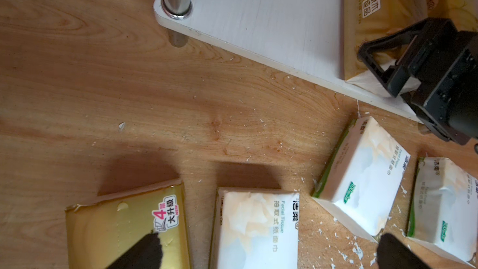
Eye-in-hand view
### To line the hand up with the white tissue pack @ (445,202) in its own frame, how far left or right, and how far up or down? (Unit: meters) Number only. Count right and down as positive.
(+0.276, +0.168)

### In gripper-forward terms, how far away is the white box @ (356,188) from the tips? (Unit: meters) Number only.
0.148

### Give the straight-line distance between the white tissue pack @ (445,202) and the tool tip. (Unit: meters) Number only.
0.371

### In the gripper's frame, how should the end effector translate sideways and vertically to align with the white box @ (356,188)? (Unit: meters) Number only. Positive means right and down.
(+0.116, +0.110)

